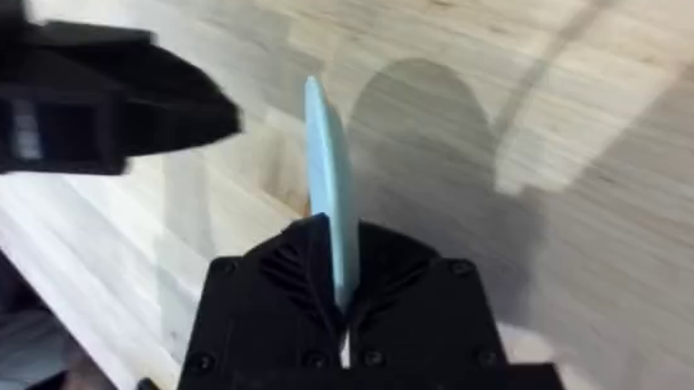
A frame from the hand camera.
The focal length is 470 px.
Operator: Determine whether the spot at pixel <575, 334> is located at a distance greater than 10 cm from the camera. (Y/N)
Robot: Y.
Operator: For this image, determine the depth of the spot at pixel <568, 358>. I need it in centimetres.
Robot: Estimated at 22.3 cm.
Operator: The spot at pixel <326, 18> closer than the spot at pixel <102, 366>? (Y/N)
Robot: Y.
